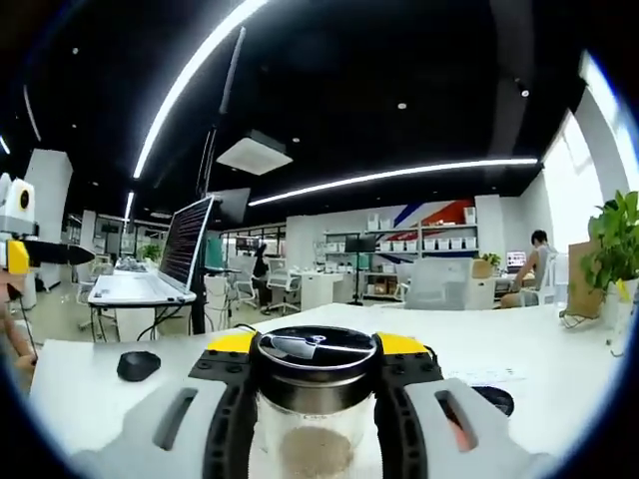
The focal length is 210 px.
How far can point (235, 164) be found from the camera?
3.14 meters

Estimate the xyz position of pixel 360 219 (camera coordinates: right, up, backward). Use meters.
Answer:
(1.149, 0.531, -5.445)

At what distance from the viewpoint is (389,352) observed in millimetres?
83

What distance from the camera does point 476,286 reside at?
194.9 cm

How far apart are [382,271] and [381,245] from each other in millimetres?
634

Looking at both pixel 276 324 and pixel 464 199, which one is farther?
pixel 464 199

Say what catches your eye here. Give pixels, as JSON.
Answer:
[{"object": "glass seasoning bottle", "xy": [316, 440]}, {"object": "mouse", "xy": [138, 366]}]

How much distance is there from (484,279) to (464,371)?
241.0 cm

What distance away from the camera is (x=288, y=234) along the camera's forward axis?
5.64m

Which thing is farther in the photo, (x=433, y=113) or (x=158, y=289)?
(x=433, y=113)

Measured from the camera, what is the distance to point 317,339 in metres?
0.10

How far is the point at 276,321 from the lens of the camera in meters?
0.68

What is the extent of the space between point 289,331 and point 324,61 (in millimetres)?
2308

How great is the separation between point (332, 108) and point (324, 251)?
3.84 metres

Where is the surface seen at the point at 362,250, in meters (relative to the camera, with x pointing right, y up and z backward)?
(0.819, -0.211, -3.717)

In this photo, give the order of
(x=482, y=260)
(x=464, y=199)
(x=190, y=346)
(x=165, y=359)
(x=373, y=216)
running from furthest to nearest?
(x=373, y=216)
(x=464, y=199)
(x=482, y=260)
(x=190, y=346)
(x=165, y=359)

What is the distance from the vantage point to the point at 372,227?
5156 mm

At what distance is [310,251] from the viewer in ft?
18.51
